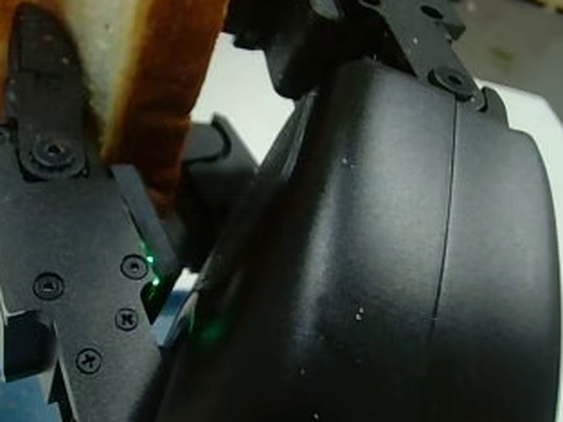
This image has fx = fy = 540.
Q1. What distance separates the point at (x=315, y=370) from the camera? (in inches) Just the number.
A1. 2.2

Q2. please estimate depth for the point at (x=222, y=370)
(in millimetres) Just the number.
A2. 57

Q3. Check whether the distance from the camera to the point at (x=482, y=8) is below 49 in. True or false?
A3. False

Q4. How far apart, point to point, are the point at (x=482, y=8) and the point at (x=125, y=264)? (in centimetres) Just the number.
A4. 325.8

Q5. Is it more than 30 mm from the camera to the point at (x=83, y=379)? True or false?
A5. True

